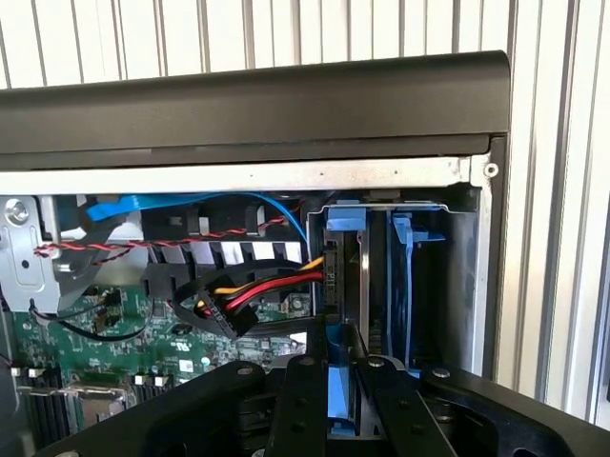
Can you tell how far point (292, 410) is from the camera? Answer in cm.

Approximately 8.2 centimeters.

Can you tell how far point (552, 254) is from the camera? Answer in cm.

Approximately 29.9 centimeters.

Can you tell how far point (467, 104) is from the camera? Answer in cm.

Approximately 13.2 centimeters.

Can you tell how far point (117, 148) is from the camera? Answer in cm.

Approximately 15.9 centimeters.

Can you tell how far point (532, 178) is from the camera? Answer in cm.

Approximately 29.2 centimeters.

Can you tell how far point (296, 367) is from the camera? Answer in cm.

Approximately 10.4 centimeters.

